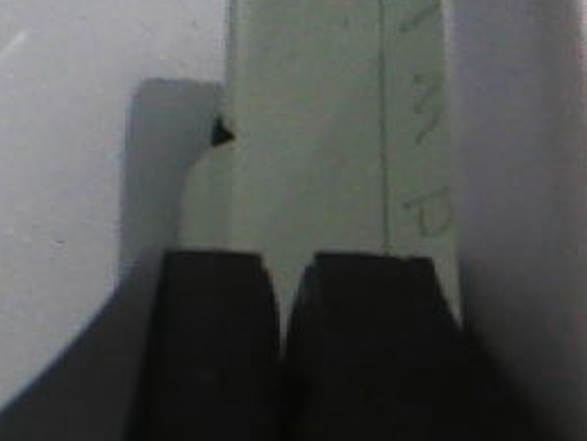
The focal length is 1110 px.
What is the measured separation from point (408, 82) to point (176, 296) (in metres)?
0.08

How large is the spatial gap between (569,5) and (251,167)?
0.414 feet

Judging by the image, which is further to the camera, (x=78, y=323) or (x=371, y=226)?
(x=78, y=323)

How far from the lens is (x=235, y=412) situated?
0.299 ft

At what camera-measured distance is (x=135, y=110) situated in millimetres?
346

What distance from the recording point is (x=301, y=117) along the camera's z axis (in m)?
0.20

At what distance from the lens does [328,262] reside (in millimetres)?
112

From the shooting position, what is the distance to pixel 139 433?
8.7 centimetres

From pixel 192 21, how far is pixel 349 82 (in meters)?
0.18

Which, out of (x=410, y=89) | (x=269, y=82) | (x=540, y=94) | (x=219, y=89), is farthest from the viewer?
(x=219, y=89)

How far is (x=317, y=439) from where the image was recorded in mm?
86

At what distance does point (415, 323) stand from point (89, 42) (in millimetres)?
259

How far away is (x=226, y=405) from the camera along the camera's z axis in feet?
0.30

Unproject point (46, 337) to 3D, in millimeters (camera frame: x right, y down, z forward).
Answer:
(-69, 32, 319)

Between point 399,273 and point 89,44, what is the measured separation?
25.0 cm

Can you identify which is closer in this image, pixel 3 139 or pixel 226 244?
pixel 226 244

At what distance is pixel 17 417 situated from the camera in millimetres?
85

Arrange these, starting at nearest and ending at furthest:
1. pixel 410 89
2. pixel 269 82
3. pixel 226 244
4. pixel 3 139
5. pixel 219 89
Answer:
pixel 410 89, pixel 269 82, pixel 226 244, pixel 3 139, pixel 219 89

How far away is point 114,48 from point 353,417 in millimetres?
274

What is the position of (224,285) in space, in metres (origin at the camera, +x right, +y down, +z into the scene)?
(-0.007, 0.006, 0.110)

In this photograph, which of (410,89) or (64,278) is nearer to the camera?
(410,89)

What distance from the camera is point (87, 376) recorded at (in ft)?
0.30

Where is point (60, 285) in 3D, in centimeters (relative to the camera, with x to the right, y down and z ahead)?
(-6.7, 1.8, 32.4)
